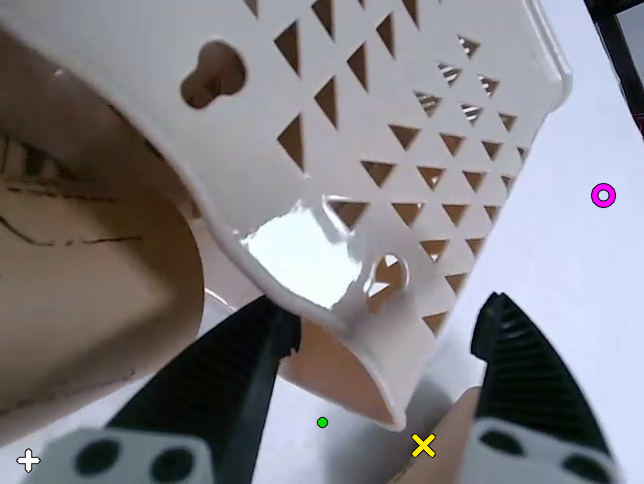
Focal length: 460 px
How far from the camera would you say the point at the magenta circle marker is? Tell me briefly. Its depth is about 360 millimetres.
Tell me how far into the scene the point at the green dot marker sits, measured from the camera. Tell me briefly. The depth is 200 millimetres.
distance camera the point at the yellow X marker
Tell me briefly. The point at the yellow X marker sits about 226 millimetres away.
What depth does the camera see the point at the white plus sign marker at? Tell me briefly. Somewhere near 139 millimetres.
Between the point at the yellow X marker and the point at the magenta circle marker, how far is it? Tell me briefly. My estimate is 256 millimetres.
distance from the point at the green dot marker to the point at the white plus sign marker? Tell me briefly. I'd say 110 millimetres.
